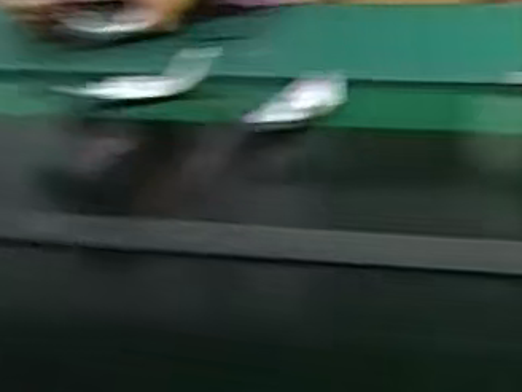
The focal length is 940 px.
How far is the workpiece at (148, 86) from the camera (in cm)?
124.9
